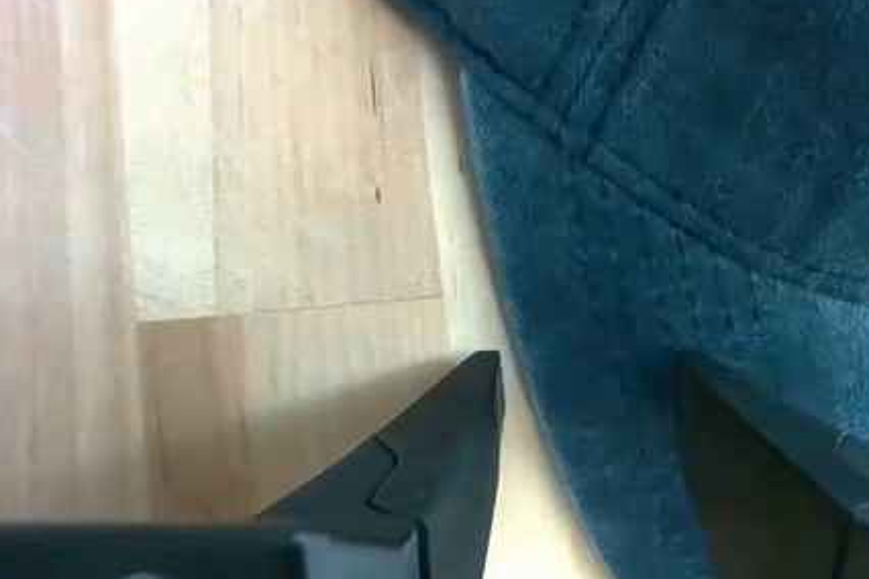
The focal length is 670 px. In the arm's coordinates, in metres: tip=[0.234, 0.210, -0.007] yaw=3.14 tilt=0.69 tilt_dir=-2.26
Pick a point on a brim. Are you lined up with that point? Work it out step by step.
Brim: at (580, 319)
Where the gripper would land if lowered vertically: (582, 391)
Gap right in the picture ~ -0.001 m
Gap up in the picture ~ 0.012 m
Picture right, in the arm's axes = (cos(yaw), sin(yaw)) = (cos(3.14), sin(3.14)) = (-1.000, 0.002)
Picture up, in the arm's axes = (-sin(yaw), cos(yaw)) = (-0.002, -1.000)
Move = gap right * picture right + gap up * picture up = -0.001 * (-1.000, 0.002) + 0.012 * (-0.002, -1.000) = (0.001, -0.012) m
Target = tip + move = (0.234, 0.210) + (0.001, -0.012) = (0.235, 0.198) m
Distance to move = sqrt(0.001**2 + (-0.012)**2) = 0.012 m
Lined up (within 0.02 m)? 0.012 < 0.02, so yes
